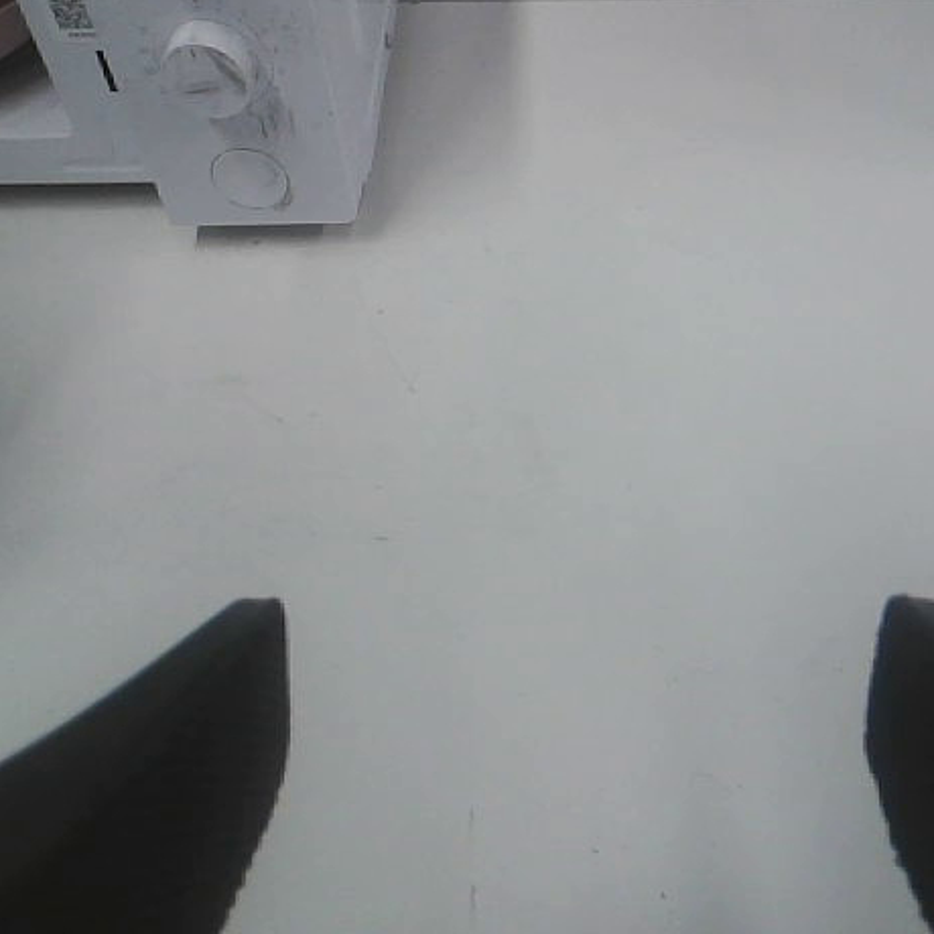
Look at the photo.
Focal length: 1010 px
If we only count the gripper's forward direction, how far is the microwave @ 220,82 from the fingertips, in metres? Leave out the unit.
0.351
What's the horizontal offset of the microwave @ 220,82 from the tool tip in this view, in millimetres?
left 145
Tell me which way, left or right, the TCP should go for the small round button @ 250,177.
left
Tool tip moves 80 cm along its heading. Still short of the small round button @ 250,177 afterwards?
no
